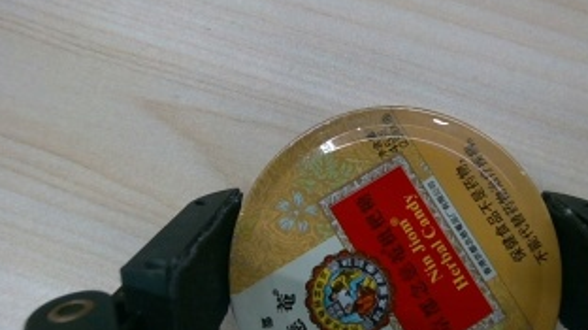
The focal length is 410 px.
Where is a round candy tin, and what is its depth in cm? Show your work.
Pixel: (394, 272)
Opposite edges: (232, 259), (558, 263)
Apparent size = √((558 - 232)² + (263 - 259)²) = 326 px
True size ≈ 6.1 cm
Depth = focal length · true size / apparent size = 410 · 6.1 / 326 = 7.7 cm
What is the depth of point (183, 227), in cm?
7.3
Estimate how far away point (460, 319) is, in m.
0.07
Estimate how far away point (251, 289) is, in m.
0.07
